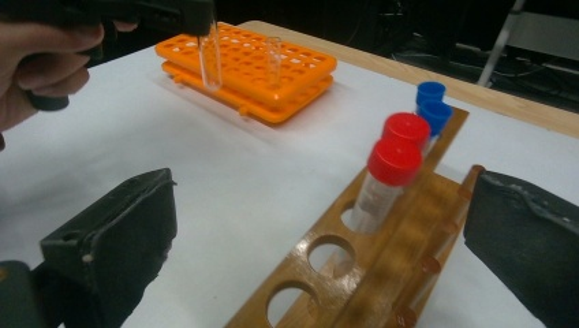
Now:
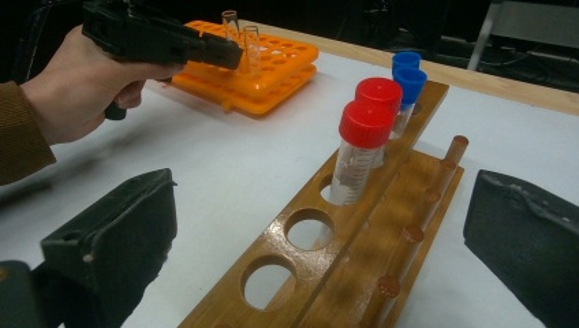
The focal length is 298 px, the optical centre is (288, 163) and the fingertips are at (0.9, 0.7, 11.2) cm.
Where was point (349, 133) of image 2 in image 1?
[377, 170]
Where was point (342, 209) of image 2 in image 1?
[363, 238]
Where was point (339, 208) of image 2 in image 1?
[360, 236]
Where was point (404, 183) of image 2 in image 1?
[418, 204]
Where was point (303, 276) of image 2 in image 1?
[325, 304]
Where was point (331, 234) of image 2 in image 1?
[351, 261]
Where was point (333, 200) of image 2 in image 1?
[355, 227]
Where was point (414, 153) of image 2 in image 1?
[430, 176]
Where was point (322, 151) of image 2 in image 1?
[338, 163]
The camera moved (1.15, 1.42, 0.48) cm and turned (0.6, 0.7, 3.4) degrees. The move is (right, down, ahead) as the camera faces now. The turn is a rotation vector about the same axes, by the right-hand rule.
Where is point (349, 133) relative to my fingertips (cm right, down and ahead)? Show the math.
In image 1: (377, 170)
Lens distortion: small
Without the rotation = (377, 170) rotated by (-0.6, -0.7, -3.4) degrees = (373, 168)
Disparity in y = 168 - 133 = 35 px
Pixels from centre = 168 - 163 = 5 px
Depth = (focal length * move down - pixels from centre * move ahead) / disparity = (298 * 1.42 - 5 * 0.48) / 35 = (423.16 - 2.4) / 35 = 420.76 / 35 = 12.0 cm
Right of the camera = (x - centre x) * depth / focal length = (349 - 288) * 12.0 / 298 = 2.5 cm
Down from the camera = (y - centre y) * depth / focal length = (133 - 163) * 12.0 / 298 = -1.2 cm
From the fingertips = (right, down, depth) - fingertips = (2.5, -1.2, 12.0) - (0.9, 0.7, 11.2) = (1.6, -1.9, 0.8) cm
Between the fingers? maybe
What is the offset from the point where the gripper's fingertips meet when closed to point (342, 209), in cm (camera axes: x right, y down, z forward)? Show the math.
In image 1: (363, 238)
Lens distortion: small
Without the rotation = (363, 238) rotated by (-0.6, -0.7, -3.4) degrees = (364, 237)
Disparity in y = 237 - 209 = 28 px
Pixels from centre = 237 - 163 = 74 px
Depth = (focal length * move down - pixels from centre * move ahead) / disparity = (298 * 1.42 - 74 * 0.48) / 28 = (423.16 - 35.52) / 28 = 387.64 / 28 = 13.8 cm
Right of the camera = (x - centre x) * depth / focal length = (342 - 288) * 13.8 / 298 = 2.5 cm
Down from the camera = (y - centre y) * depth / focal length = (209 - 163) * 13.8 / 298 = 2.1 cm
From the fingertips = (right, down, depth) - fingertips = (2.5, 2.1, 13.8) - (0.9, 0.7, 11.2) = (1.6, 1.4, 2.6) cm
Between the fingers? no
